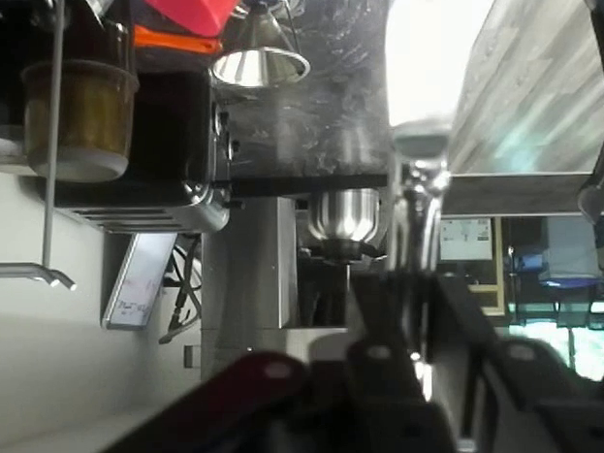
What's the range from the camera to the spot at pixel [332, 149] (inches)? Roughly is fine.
Around 56 inches.
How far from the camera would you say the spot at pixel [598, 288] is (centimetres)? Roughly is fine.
Around 521 centimetres.
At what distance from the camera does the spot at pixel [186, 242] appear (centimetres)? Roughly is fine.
Around 165 centimetres.
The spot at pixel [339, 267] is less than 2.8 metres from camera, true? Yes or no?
Yes.
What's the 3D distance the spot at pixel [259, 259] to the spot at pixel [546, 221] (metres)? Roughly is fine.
Around 4.24 metres.
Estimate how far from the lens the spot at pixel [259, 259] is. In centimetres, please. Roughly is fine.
Around 163 centimetres.
